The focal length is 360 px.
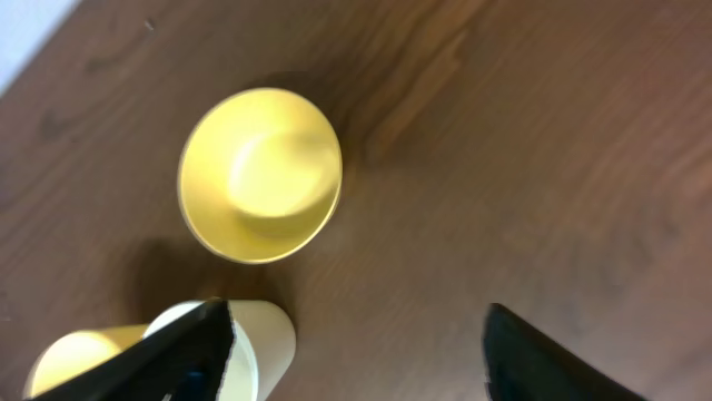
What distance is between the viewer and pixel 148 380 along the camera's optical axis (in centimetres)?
6.5

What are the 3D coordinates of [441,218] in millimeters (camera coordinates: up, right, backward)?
(-14, 63, -258)

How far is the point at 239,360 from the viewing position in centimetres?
19.3

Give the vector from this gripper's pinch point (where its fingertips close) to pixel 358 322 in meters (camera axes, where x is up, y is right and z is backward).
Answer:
(-0.054, 0.005, -0.166)

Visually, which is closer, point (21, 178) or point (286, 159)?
point (286, 159)

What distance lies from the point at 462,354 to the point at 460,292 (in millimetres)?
41

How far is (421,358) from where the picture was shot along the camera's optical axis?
0.25m

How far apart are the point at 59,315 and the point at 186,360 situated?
340mm

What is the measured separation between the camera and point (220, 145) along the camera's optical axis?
0.28m

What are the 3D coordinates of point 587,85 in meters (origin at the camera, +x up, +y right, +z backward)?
(0.079, 0.163, -0.247)

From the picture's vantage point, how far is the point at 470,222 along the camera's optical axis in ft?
0.83

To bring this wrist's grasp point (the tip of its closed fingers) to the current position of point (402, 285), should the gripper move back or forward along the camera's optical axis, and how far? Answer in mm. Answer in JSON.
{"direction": "forward", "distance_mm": 162}

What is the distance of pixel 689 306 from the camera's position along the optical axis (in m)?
0.22

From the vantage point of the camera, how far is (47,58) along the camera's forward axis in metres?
0.37

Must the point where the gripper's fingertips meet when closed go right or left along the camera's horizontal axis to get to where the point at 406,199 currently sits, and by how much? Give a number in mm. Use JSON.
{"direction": "right", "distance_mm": 40}

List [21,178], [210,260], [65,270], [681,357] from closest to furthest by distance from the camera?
1. [681,357]
2. [210,260]
3. [65,270]
4. [21,178]

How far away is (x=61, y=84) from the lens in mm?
357

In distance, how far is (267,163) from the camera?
29.3 centimetres

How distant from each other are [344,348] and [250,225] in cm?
11.7

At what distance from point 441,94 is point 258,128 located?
0.14m

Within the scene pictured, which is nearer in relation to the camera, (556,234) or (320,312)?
(556,234)

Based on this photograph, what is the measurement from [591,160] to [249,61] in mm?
276

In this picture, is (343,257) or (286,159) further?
(286,159)

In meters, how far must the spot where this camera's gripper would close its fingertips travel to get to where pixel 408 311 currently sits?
0.17

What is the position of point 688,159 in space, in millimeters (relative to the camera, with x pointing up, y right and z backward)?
(25, 214, -228)

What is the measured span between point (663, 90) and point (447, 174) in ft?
0.49

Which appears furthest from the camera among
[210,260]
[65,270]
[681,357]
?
[65,270]
